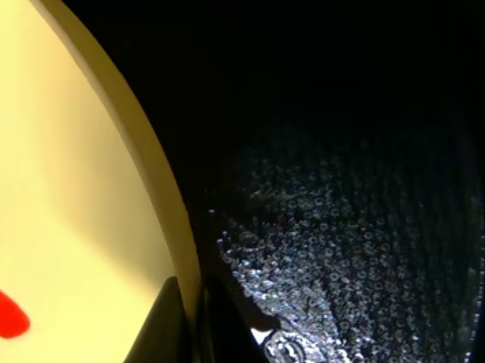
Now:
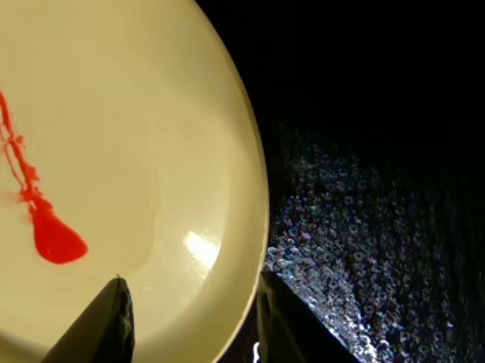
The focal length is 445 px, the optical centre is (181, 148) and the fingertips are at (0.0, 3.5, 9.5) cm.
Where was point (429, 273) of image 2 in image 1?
[395, 291]
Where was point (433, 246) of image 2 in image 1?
[398, 266]
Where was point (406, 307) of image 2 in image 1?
[377, 322]
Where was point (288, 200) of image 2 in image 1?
[272, 227]
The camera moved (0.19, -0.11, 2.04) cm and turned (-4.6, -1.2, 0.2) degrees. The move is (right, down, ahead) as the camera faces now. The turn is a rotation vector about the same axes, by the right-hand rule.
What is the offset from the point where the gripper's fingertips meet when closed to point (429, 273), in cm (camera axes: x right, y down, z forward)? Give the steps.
In image 1: (395, 291)
Lens distortion: small
With the camera's turn undone = (395, 291) rotated by (4.6, 1.2, -0.2) degrees = (402, 253)
Shift in x = 402 − 429 = -27 px
Pixels from centre = 402 − 181 = 221 px
Depth = (focal length × move right − pixels from centre × move ahead) / shift = (445 × 0.19 − 221 × 2.04) / (-27) = (84.55 − 450.84) / (-27) = -366.29 / (-27) = 13.6 cm
Right of the camera = (x − centre x) × depth / focal length = (429 − 181) × 13.6 / 445 = 7.6 cm
Down from the camera = (y − centre y) × depth / focal length = (273 − 148) × 13.6 / 445 = 3.8 cm
Offset = (right, down, depth) − fingertips = (7.6, 3.8, 13.6) − (0.0, 3.5, 9.5) = (7.6, 0.3, 4.1) cm
Between the fingers? no
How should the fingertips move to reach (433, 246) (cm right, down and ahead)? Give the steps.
In image 1: (398, 266)
Lens distortion: small
With the camera's turn undone = (398, 266) rotated by (4.6, 1.2, -0.2) degrees = (406, 229)
Shift in x = 406 − 433 = -27 px
Pixels from centre = 406 − 181 = 225 px
Depth = (focal length × move right − pixels from centre × move ahead) / shift = (445 × 0.19 − 225 × 2.04) / (-27) = (84.55 − 459) / (-27) = -374.45 / (-27) = 13.9 cm
Right of the camera = (x − centre x) × depth / focal length = (433 − 181) × 13.9 / 445 = 7.9 cm
Down from the camera = (y − centre y) × depth / focal length = (246 − 148) × 13.9 / 445 = 3.1 cm
Offset = (right, down, depth) − fingertips = (7.9, 3.1, 13.9) − (0.0, 3.5, 9.5) = (7.9, -0.4, 4.4) cm
Between the fingers? no
